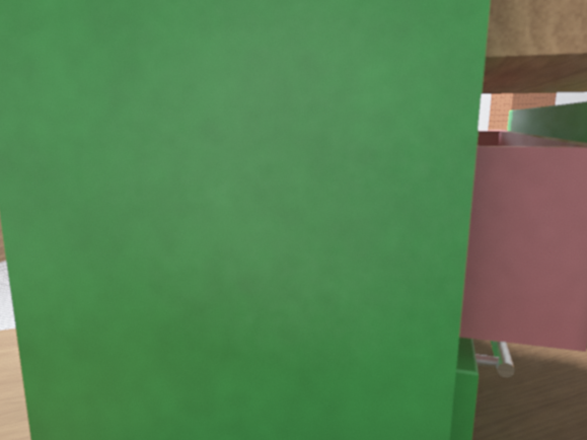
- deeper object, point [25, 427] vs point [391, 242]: Point [25, 427].
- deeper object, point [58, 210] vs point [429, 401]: Point [58, 210].
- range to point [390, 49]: 7.7 in.
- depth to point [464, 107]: 7.5 in.
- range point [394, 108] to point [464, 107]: 1.0 in.
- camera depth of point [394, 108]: 7.8 in.
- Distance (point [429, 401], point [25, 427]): 12.8 in.
